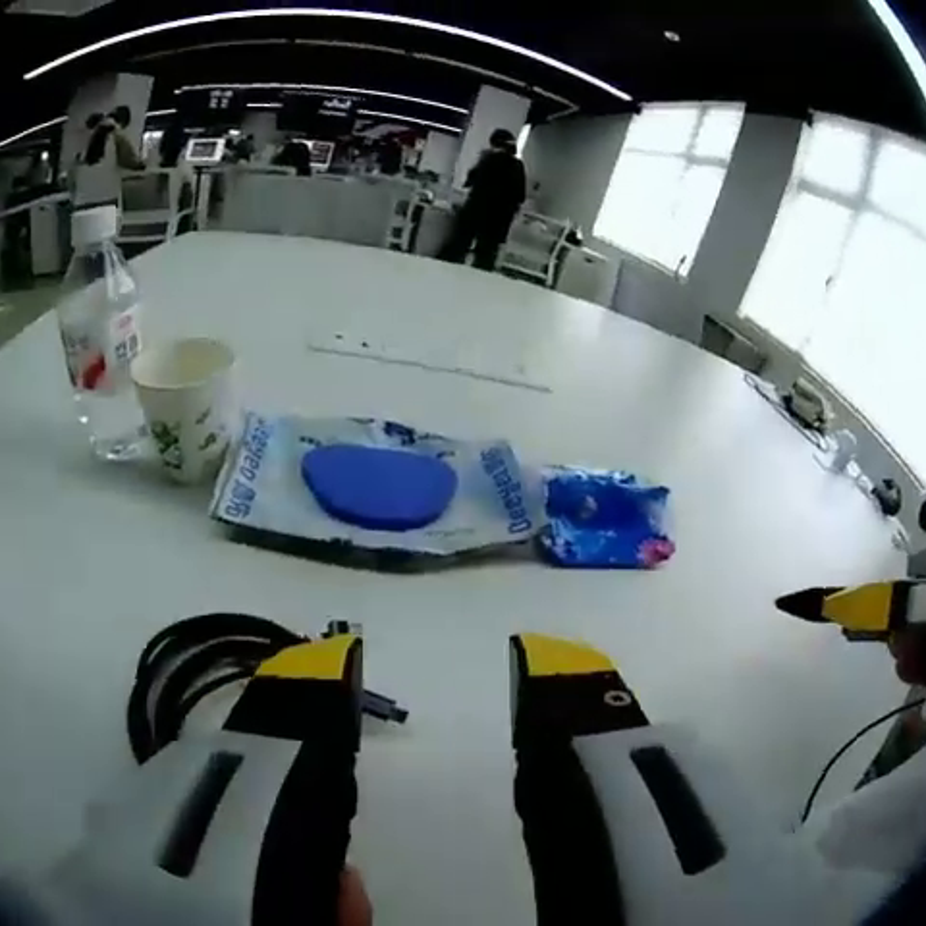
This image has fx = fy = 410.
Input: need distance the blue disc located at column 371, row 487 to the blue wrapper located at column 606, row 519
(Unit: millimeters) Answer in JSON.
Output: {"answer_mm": 186}
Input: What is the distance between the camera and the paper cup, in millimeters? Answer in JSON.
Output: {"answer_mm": 233}
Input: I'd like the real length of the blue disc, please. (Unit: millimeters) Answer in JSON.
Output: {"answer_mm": 102}
